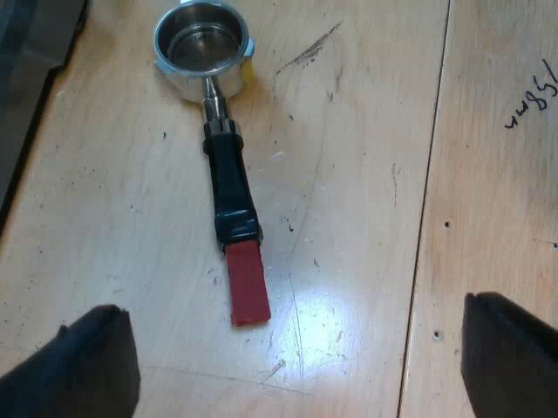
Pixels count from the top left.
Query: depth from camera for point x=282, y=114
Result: 0.356 m
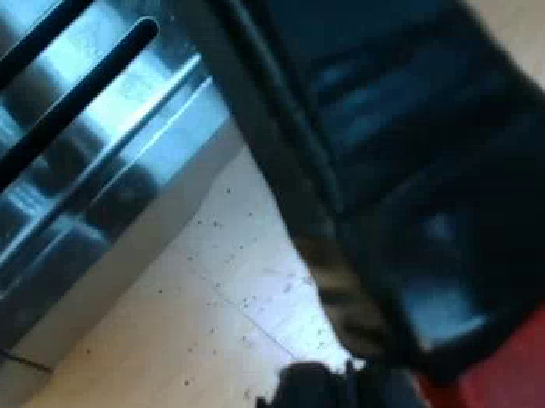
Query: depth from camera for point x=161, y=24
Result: 0.226 m
